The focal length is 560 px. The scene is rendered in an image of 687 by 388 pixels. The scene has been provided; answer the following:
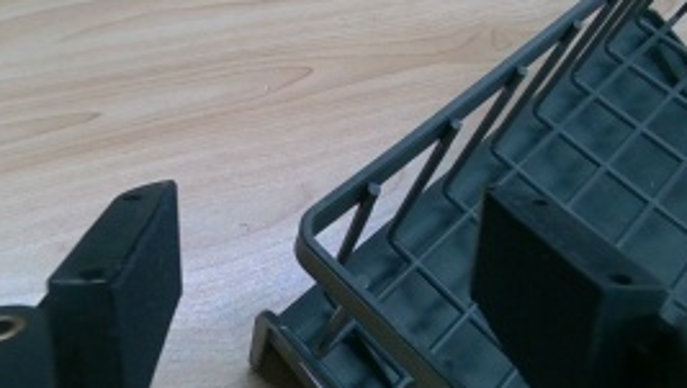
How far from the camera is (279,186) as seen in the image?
228 millimetres

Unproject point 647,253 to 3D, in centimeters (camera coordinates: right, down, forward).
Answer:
(12.6, 2.5, 25.1)

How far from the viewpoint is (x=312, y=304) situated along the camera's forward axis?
20.3 cm

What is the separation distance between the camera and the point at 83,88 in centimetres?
23.2

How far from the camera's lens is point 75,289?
68 millimetres

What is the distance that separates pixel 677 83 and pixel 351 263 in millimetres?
198

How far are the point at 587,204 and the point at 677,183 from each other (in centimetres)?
4.9

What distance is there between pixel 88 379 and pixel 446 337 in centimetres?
15.4

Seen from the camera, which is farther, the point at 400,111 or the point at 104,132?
the point at 400,111

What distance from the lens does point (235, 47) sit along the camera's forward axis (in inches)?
10.32

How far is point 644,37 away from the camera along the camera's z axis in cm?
31.1

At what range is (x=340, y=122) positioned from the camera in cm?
25.3

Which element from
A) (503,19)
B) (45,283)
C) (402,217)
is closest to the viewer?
(45,283)

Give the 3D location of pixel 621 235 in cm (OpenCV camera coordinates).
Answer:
(11.5, 1.7, 24.9)

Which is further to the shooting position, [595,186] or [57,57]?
[595,186]

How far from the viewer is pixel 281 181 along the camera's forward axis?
0.230m

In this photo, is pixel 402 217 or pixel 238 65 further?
pixel 238 65

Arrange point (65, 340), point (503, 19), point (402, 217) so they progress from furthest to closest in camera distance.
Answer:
point (503, 19), point (402, 217), point (65, 340)

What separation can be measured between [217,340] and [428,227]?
96mm

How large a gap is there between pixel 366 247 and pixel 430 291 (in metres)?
0.029

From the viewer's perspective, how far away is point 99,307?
0.069 metres

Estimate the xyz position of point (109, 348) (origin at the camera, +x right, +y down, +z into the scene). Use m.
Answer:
(-0.031, 0.020, 0.070)
